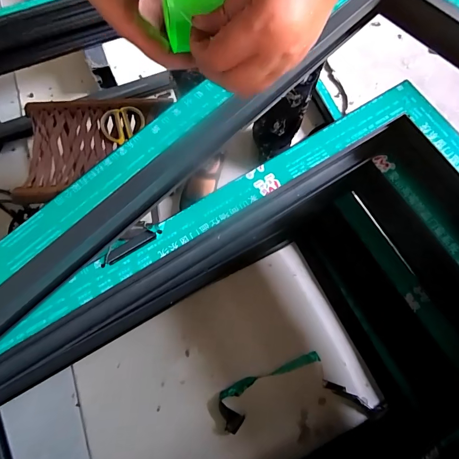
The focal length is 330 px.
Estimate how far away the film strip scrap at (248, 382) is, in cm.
79.7
